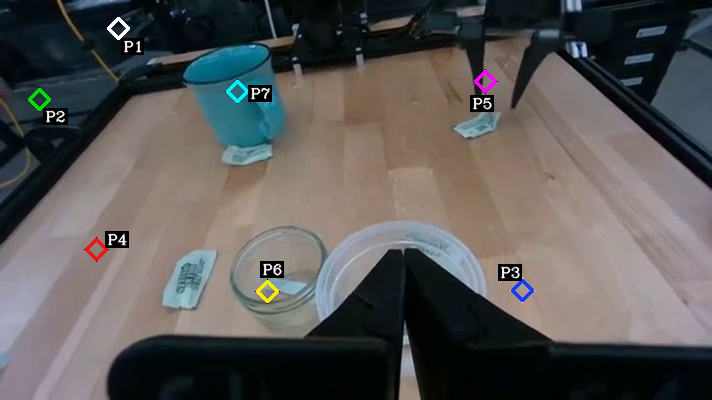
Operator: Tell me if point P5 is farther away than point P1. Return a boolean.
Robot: False
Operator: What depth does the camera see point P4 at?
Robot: It's roughly 36.5 cm from the lens.
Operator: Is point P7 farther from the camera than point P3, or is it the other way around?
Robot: Probably point P7.
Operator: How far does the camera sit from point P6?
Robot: Roughly 29.2 cm.
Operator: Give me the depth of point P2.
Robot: I'd say 259.2 cm.
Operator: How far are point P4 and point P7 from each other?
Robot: Around 22.1 cm.
